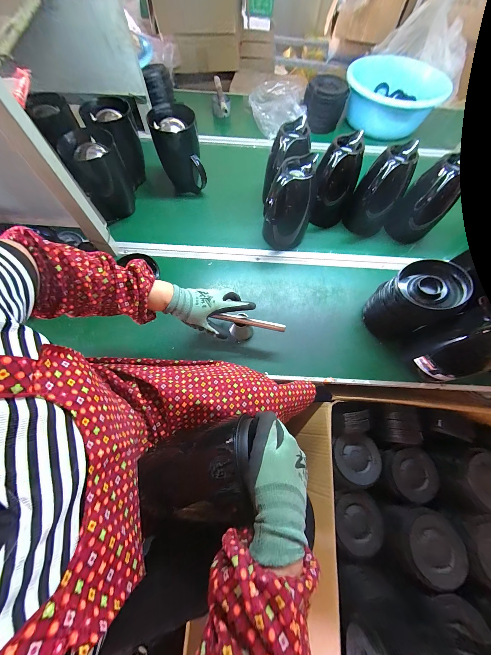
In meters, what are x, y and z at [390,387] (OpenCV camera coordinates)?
(0.354, 0.147, 0.544)

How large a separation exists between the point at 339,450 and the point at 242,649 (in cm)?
43.1

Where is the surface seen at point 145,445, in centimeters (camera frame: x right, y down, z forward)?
(-15.7, 18.6, 35.1)

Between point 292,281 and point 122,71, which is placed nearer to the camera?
point 292,281

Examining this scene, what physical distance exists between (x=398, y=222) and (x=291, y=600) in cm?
83.3

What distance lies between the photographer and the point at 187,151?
25.38 inches

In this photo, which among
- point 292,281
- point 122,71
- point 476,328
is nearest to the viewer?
point 476,328

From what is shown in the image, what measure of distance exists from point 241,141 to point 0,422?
1068mm

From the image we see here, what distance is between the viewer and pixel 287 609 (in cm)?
17.3

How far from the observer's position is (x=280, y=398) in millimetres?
409

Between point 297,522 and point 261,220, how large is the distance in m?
0.732

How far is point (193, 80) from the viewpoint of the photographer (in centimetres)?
132.9

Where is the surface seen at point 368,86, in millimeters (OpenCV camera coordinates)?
(524, -1029, 952)

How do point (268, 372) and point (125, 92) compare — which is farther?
point (125, 92)

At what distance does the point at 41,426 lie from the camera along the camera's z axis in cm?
19.8

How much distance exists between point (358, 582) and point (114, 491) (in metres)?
0.530

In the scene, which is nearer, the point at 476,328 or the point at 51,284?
the point at 51,284

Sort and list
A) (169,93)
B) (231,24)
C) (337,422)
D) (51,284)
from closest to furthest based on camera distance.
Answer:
(51,284) < (337,422) < (169,93) < (231,24)

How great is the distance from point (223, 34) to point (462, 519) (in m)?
2.067

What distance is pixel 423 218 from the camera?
0.640 m

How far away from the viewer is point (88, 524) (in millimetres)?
195

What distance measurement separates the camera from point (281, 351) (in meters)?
0.551

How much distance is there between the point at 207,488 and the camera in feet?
0.963
